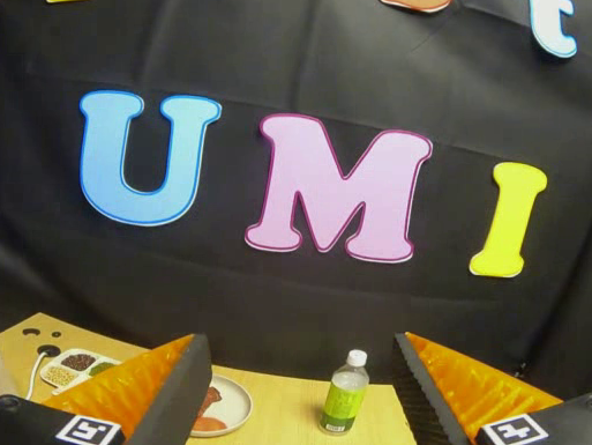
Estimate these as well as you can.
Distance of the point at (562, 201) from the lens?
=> 75.8 centimeters
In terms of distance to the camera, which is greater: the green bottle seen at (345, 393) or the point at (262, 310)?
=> the point at (262, 310)
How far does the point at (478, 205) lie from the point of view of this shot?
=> 76.2 centimeters
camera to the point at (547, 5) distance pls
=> 67.7 centimeters
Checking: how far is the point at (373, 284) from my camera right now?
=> 79.5 centimeters
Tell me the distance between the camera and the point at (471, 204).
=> 76.2 centimeters
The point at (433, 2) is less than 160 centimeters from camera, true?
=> yes
